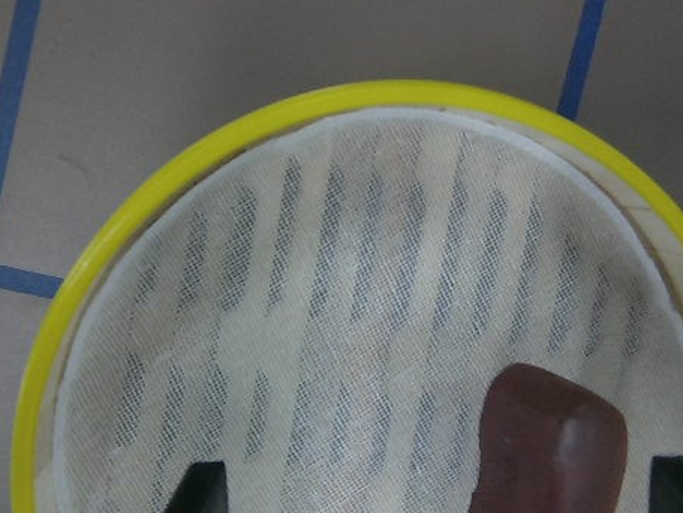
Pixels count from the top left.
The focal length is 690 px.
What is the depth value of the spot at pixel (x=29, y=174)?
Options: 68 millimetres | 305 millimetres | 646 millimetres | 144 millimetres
305 millimetres
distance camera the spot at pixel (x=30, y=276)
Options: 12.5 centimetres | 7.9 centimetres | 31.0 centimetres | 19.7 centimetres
31.0 centimetres
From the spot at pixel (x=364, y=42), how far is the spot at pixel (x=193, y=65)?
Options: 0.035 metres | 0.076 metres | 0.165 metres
0.076 metres
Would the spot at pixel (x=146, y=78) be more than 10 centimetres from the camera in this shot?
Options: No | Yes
Yes
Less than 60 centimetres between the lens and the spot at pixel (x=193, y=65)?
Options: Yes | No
Yes
